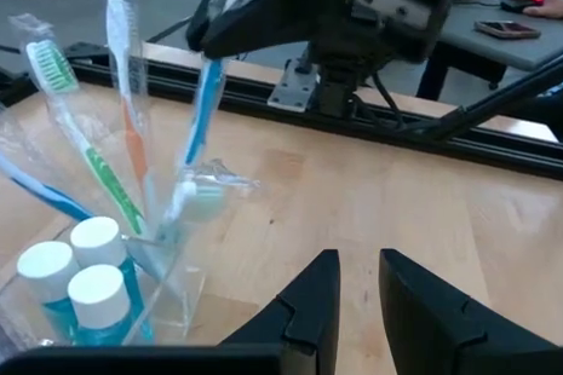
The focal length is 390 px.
1. Suppose the planner flips the frame vertically. Which side, right or left, holds the teal white-capped tube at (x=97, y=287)?
left
2. Turning the photo upside down by flipping it top to bottom, on which side would the teal white-capped tube appear, left or right?
left
